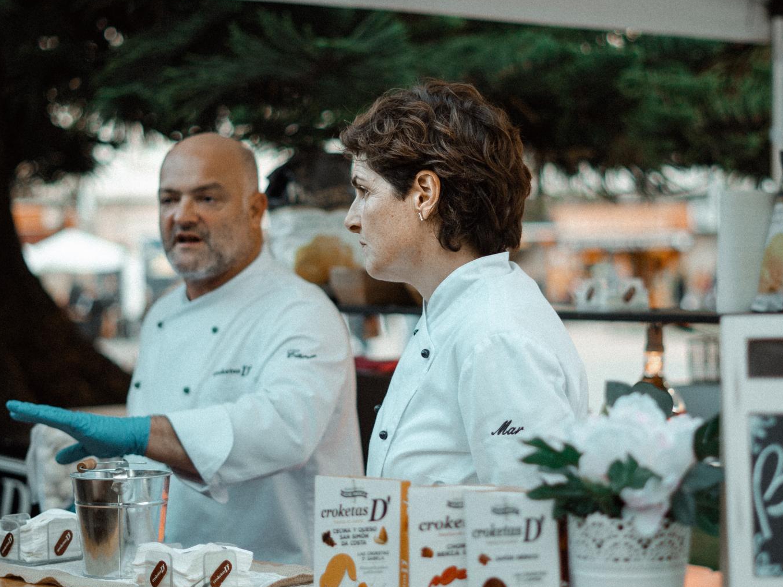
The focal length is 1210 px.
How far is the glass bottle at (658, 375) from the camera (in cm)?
328.7
